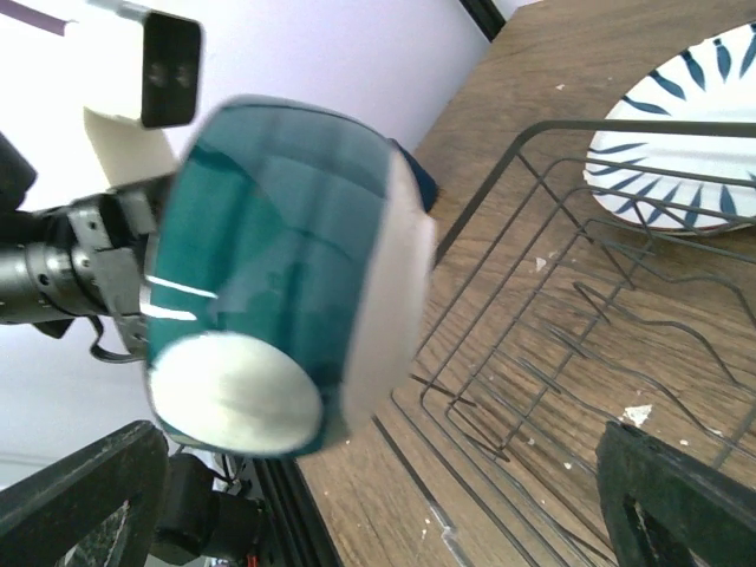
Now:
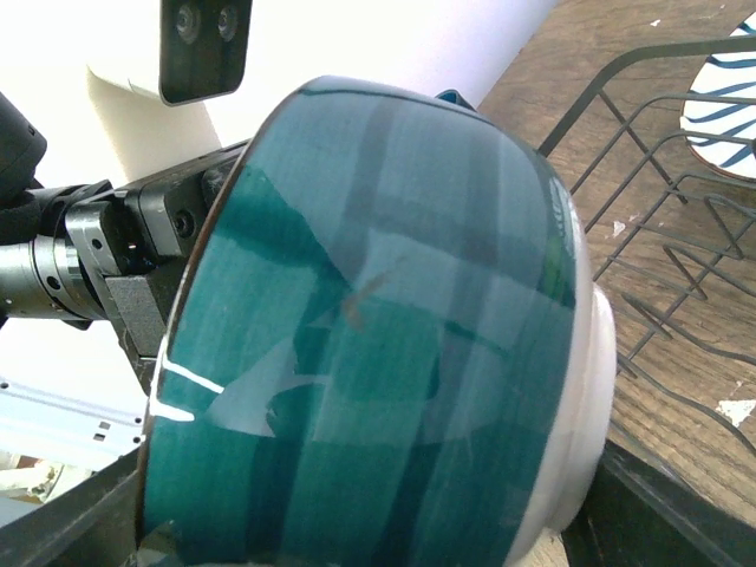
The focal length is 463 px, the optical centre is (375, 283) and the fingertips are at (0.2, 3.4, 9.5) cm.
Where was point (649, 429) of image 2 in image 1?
[573, 436]
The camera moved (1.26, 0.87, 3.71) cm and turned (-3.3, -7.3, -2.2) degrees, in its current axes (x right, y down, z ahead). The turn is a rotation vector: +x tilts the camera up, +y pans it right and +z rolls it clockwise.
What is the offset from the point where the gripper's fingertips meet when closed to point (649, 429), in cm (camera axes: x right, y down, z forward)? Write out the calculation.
Same point in image 1: (573, 436)
Lens distortion: small, but the shift is too small to rely on once the turn is undone
Depth by eye ~ 27.4 cm
Right of the camera ~ 16.4 cm
Down from the camera ~ 8.8 cm
Offset = (right, down, depth) - fingertips = (16.4, 8.8, 27.4) - (0.2, 3.4, 9.5) = (16.2, 5.4, 17.9) cm
If I closed now, would that point be between the fingertips? no
